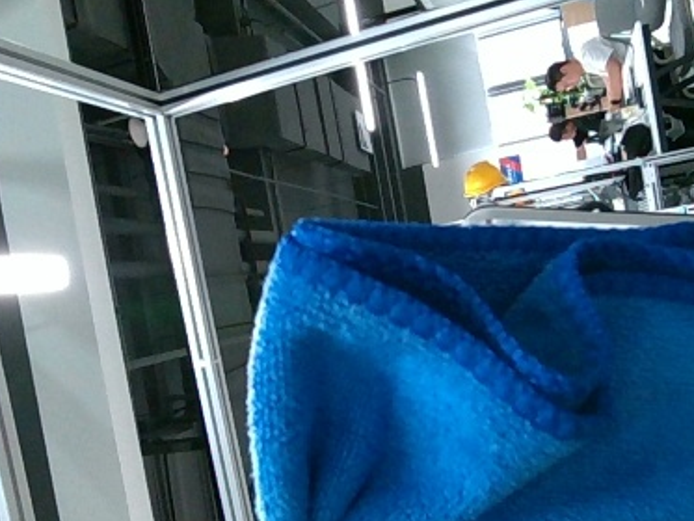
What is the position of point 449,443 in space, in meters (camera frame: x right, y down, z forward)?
(0.018, 0.033, 0.125)

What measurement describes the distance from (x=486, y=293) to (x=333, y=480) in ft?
0.147

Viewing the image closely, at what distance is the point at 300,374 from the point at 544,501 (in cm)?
5.3

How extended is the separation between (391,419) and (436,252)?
0.032 metres

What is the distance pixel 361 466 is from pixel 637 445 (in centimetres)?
5.2

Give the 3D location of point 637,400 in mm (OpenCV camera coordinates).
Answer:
(55, 26, 132)

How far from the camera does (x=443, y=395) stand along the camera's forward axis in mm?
123

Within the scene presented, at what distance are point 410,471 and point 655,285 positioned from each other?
0.057 metres

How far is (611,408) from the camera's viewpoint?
0.428 ft

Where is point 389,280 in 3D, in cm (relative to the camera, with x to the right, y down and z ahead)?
(0.8, 0.4, 12.6)

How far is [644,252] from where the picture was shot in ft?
0.432

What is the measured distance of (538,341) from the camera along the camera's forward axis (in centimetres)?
12.7

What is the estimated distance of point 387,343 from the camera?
12.3cm

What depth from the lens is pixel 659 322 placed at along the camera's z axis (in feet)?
0.435

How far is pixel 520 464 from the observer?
0.122 m

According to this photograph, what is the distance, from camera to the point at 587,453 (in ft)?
0.433

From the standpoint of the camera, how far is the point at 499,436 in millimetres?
121
